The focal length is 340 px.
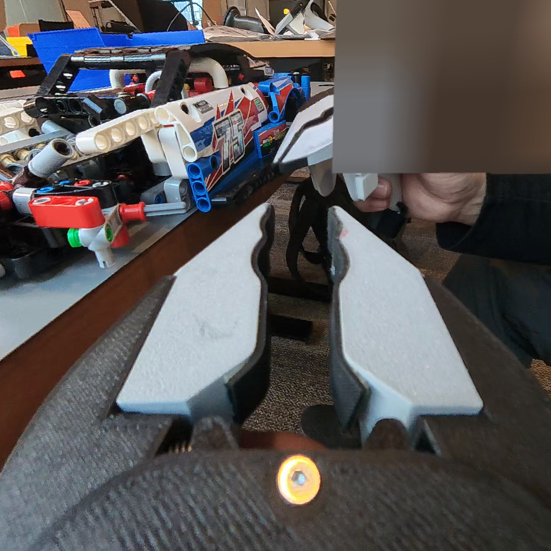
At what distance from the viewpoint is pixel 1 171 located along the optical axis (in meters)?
0.137

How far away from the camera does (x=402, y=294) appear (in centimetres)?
8.7

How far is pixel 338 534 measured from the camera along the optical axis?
48 millimetres

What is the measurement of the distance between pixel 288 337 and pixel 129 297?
2.967ft

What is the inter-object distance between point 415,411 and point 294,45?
2.644ft

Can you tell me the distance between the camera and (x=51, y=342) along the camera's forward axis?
11.1 cm

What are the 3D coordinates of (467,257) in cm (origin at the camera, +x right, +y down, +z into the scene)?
(26.6, -2.7, 45.1)

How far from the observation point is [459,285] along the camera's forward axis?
0.458m

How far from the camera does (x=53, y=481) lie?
6.0cm

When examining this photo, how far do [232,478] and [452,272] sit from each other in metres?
0.510

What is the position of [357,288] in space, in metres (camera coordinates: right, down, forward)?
(0.022, 0.003, 0.090)

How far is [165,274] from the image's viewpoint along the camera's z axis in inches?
6.07

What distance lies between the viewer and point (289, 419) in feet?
2.736

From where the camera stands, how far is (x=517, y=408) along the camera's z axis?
0.062 m

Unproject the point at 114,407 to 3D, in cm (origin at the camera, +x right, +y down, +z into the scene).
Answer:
(-2.9, 2.4, 6.9)

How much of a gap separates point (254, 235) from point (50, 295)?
0.071 m

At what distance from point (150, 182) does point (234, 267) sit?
3.59 inches

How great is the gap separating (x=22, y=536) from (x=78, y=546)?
0.011 metres
